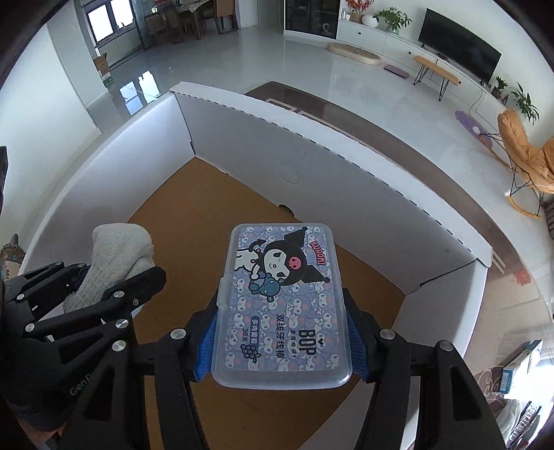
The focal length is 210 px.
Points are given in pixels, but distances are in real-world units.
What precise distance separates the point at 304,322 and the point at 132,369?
3.04 inches

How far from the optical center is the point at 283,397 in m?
0.163

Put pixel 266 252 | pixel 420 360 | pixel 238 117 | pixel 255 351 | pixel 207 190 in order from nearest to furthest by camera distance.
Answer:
pixel 420 360 < pixel 255 351 < pixel 266 252 < pixel 238 117 < pixel 207 190

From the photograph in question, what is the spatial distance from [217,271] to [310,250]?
12.6 cm

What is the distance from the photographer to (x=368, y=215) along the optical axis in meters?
0.166

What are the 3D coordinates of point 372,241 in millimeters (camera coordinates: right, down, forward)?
(83, 1, 185)

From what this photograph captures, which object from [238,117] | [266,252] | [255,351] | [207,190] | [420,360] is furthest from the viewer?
[207,190]

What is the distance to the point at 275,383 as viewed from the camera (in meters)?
0.075

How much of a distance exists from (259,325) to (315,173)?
0.414 feet

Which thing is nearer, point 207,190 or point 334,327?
point 334,327

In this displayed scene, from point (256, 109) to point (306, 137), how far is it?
5.6cm

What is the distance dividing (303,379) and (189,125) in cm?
27.2

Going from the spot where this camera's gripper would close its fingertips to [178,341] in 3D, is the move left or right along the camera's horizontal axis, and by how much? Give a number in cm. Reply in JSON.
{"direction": "left", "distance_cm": 4.2}

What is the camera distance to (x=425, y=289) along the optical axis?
170 mm

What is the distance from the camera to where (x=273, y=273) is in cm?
10.7

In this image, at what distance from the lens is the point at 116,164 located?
6.48 inches

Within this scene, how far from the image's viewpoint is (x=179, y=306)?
19.0 cm

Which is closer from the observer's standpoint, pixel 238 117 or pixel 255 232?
pixel 255 232

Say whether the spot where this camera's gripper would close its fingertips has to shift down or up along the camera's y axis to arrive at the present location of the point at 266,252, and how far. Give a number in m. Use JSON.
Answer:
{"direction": "up", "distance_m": 0.030}

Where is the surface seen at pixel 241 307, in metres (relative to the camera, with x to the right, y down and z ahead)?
(-0.019, 0.032, 0.096)

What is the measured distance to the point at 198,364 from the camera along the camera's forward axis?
0.066 metres

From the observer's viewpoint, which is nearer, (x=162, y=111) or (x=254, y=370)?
(x=254, y=370)

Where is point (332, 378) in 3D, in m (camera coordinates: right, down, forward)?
(0.022, 0.059, 0.076)

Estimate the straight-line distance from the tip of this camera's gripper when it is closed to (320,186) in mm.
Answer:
100

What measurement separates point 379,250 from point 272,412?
0.190 metres

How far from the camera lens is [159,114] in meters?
0.176

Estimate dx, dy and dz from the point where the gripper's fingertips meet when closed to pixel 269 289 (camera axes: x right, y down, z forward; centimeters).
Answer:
(-0.7, -1.2, -2.7)
